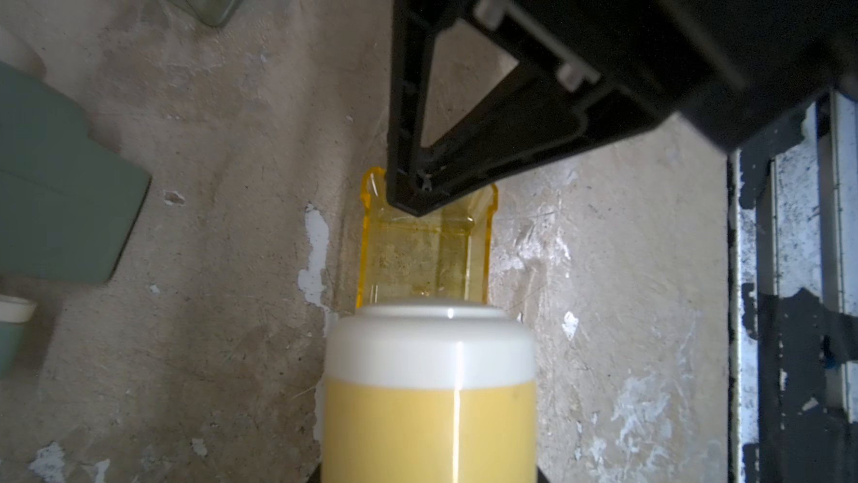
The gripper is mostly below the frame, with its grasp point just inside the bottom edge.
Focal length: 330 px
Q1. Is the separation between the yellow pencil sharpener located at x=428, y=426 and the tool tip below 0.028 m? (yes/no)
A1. no

